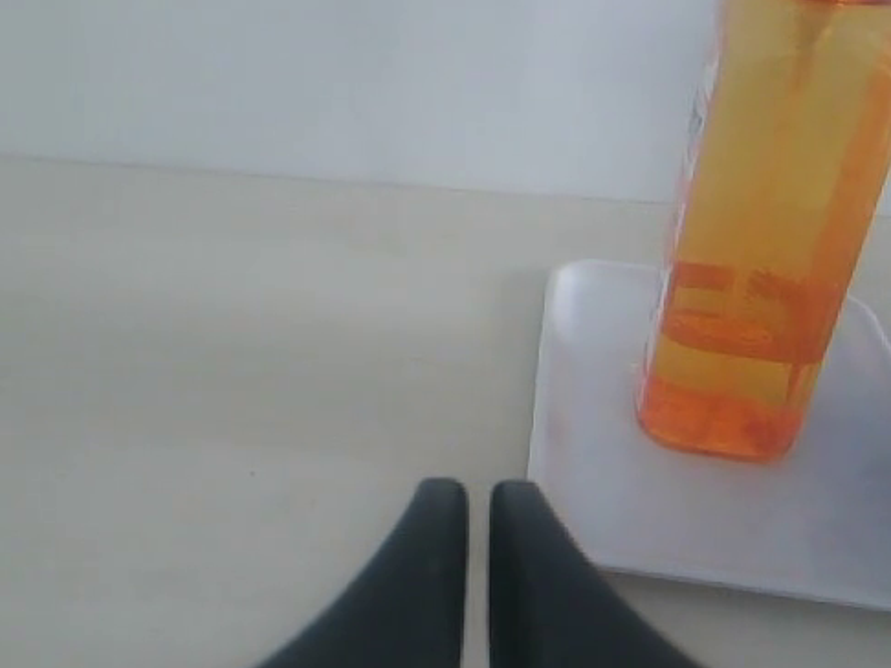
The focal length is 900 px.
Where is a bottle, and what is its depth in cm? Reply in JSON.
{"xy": [811, 77], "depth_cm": 33.2}
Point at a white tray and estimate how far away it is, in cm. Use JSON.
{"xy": [858, 522], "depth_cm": 40.2}
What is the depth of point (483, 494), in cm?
10.7
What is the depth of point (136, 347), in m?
0.463
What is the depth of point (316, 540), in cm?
36.2
